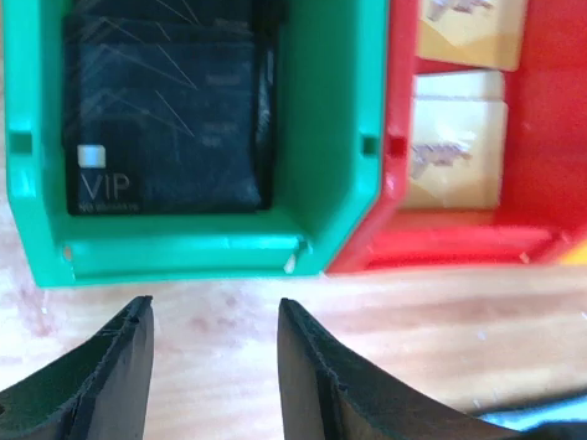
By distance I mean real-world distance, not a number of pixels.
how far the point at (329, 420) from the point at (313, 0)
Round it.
0.18 m
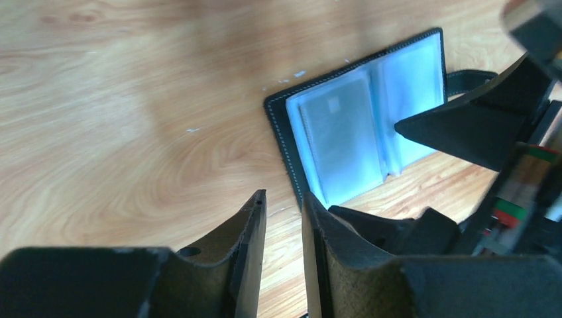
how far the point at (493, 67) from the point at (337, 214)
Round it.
0.22 m
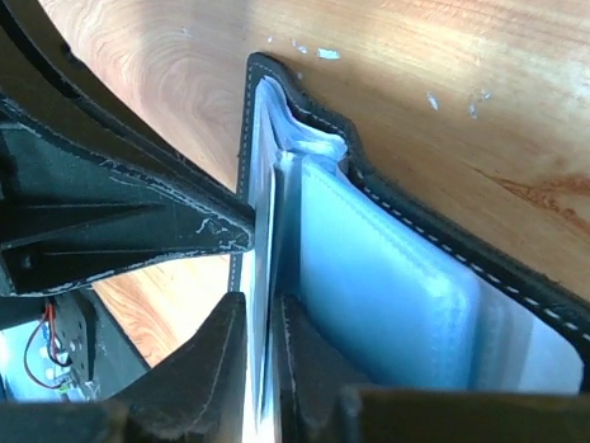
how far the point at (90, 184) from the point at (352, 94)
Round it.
0.08 m
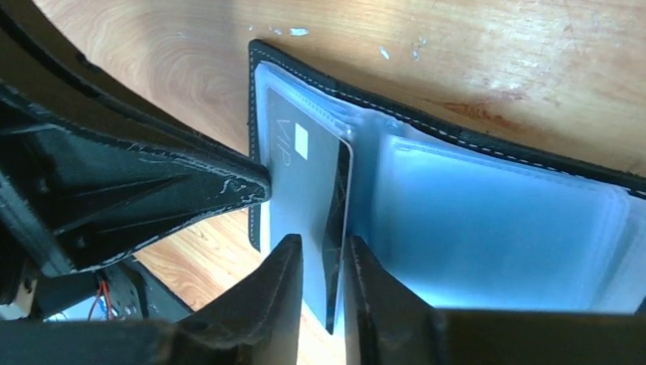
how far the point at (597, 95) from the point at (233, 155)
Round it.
0.12 m
